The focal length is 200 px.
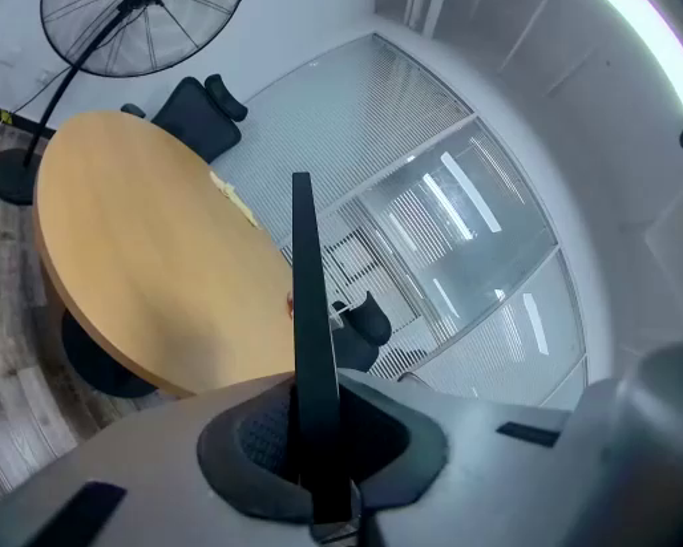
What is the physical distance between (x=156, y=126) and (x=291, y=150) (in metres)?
0.81

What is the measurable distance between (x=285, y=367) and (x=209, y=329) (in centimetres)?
20.7

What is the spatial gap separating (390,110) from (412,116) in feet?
0.50

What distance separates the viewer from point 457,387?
1.15 metres

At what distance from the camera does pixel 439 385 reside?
1.15 m

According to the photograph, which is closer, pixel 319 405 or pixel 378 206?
pixel 319 405

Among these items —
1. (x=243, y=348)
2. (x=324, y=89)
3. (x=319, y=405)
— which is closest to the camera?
(x=319, y=405)

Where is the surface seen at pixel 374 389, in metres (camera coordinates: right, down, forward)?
(0.015, 0.049, 0.078)

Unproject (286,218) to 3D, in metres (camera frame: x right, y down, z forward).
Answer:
(-0.321, -0.328, 1.123)

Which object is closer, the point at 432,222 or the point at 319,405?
the point at 319,405

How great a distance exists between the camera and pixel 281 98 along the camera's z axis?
1097mm

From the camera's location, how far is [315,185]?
1.12m

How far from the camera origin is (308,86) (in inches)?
43.05

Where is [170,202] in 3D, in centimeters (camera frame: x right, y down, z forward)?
(-38.2, -16.4, 34.3)

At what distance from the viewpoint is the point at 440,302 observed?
118.1 centimetres

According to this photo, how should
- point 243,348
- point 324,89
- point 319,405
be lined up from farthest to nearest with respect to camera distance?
point 324,89 > point 243,348 > point 319,405

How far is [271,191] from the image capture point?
1120mm

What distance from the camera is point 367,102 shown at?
1.10m

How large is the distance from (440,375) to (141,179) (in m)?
1.60

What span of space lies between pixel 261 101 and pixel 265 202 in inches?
32.17

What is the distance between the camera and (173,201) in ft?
1.17

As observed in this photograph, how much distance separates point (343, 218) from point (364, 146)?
47.4 cm
